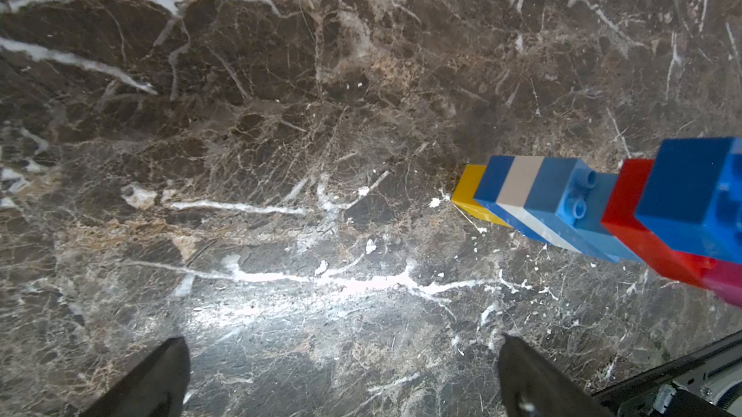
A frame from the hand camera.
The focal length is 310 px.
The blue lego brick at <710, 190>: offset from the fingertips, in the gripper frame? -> Go 5.0 in right, 1.4 in up and 1.3 in forward.
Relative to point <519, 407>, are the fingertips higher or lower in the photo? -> The fingertips are higher in the photo.
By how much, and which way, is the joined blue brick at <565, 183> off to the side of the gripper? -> Close to 4.7 in right.
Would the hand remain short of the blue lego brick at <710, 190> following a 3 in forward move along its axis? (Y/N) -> N
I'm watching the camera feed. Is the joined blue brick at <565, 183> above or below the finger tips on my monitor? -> The joined blue brick at <565, 183> appears above the finger tips in the frame.
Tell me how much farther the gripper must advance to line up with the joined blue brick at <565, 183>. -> It's 3.4 in.
